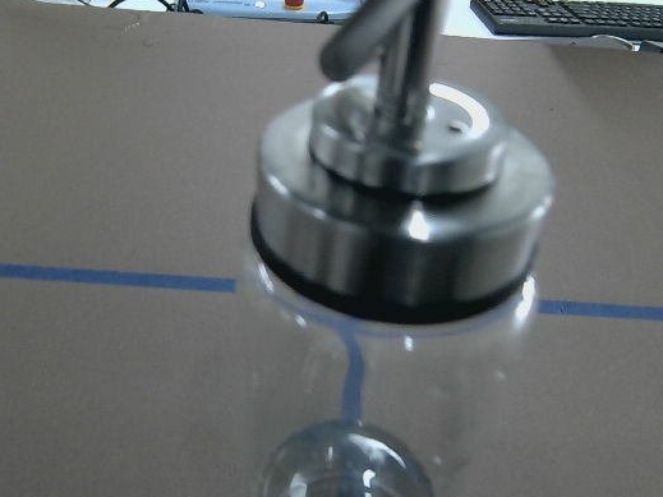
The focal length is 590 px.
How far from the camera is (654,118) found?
0.509m

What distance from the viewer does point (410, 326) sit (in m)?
0.154

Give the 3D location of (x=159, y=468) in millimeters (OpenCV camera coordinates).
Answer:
(-67, 86, 229)

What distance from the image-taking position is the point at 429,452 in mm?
245

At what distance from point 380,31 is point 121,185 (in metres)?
0.277

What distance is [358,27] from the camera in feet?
0.453

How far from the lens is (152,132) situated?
1.397 feet

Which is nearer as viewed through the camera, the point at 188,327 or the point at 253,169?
the point at 188,327

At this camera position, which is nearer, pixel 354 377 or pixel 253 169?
pixel 354 377

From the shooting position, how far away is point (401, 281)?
0.473 feet

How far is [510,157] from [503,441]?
0.452ft

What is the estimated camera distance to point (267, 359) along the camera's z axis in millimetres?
275

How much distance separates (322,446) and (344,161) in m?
0.138

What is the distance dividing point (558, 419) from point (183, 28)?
495 mm

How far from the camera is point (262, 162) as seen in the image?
6.46 inches

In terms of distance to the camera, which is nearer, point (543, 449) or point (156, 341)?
point (543, 449)

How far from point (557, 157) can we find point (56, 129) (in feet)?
1.193

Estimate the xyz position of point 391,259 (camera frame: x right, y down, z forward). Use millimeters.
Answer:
(14, 3, 141)

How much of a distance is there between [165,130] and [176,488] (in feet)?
0.908

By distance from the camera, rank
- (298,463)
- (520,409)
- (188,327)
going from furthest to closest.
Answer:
(188,327)
(520,409)
(298,463)

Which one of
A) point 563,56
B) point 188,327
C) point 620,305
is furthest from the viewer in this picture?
point 563,56

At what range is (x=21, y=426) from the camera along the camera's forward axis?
0.780ft

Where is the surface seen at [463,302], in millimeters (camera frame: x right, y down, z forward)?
(34, 14, 153)
